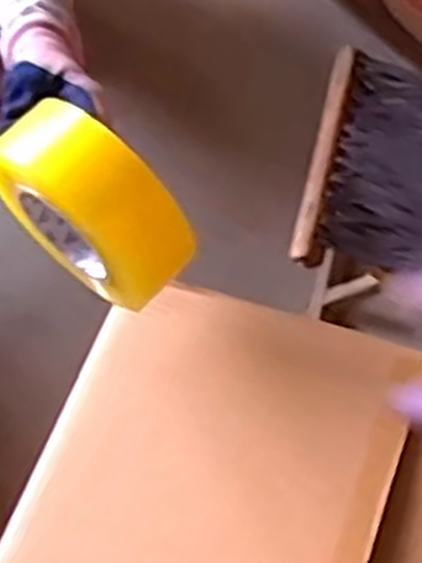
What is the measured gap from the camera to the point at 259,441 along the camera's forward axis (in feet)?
2.263

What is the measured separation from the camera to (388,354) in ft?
2.337

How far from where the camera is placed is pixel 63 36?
729mm

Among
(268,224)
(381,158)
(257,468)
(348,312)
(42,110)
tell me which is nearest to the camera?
(42,110)

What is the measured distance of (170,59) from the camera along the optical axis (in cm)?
145.4

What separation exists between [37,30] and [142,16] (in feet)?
2.435

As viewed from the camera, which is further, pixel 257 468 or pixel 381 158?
pixel 381 158

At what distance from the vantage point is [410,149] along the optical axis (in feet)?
3.387

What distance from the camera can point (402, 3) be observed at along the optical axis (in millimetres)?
1315

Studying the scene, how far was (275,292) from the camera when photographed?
1.231m

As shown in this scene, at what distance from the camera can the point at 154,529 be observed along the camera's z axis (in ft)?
2.216

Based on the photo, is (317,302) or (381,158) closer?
(381,158)

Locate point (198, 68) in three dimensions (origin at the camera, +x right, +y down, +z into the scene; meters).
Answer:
(-0.017, -0.326, 1.464)

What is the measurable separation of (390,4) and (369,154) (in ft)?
1.369

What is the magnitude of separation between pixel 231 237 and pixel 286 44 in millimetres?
403

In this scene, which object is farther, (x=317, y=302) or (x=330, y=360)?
(x=317, y=302)

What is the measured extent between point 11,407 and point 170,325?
554mm

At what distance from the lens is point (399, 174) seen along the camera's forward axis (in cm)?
101.4

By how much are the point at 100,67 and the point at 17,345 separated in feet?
1.438

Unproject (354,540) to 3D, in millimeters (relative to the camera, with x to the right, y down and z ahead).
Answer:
(98, 178, 623)

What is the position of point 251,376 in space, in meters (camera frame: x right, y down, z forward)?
(0.031, 0.072, 0.707)

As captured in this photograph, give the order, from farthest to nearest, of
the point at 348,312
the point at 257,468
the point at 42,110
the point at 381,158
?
1. the point at 348,312
2. the point at 381,158
3. the point at 257,468
4. the point at 42,110

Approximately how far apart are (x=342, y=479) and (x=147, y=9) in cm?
96.1
